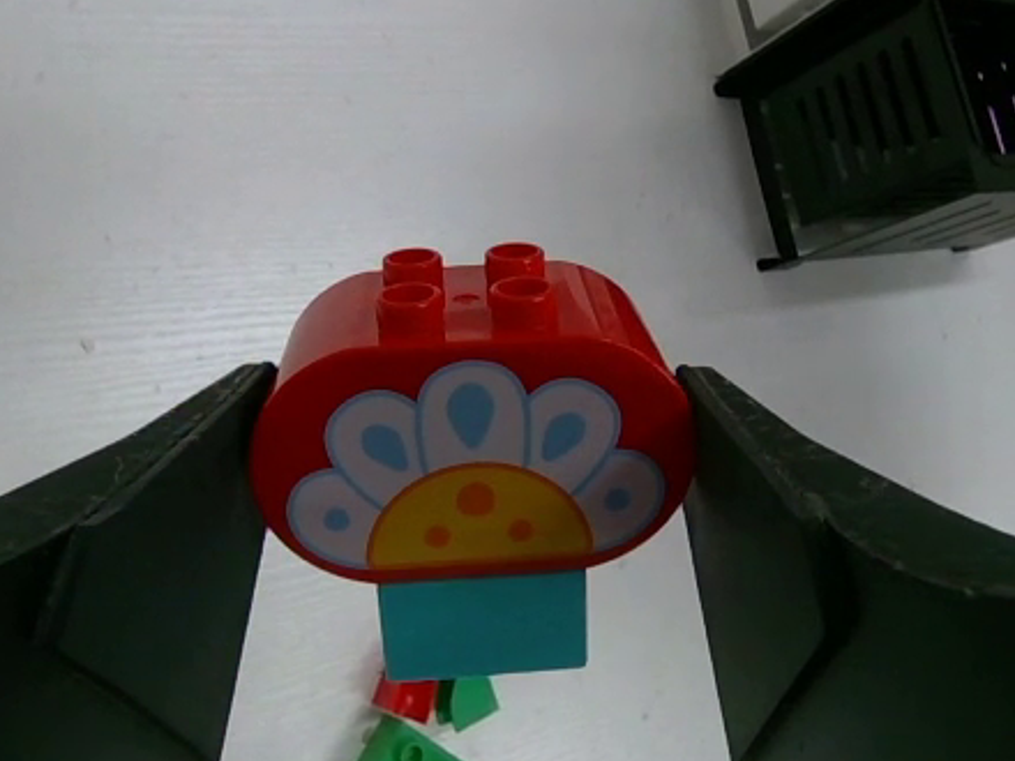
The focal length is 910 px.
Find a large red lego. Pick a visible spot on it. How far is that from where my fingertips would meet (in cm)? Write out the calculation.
Where the fingertips would meet: pixel (473, 385), depth ~ 14.9 cm
Large red lego: pixel (469, 423), depth ~ 12.2 cm
Forward = object depth - fingertip depth = 12.2 - 14.9 = -2.7 cm
Right of the fingertips ~ 0.0 cm
Down from the fingertips ~ 0.2 cm
Straight-line distance = sqrt(forward**2 + right**2 + down**2) = sqrt((-2.7)**2 + 0.0**2 + 0.2**2) = 2.7 cm
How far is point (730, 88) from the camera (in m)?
0.491
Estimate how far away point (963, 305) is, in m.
0.552
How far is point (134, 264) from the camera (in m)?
0.330
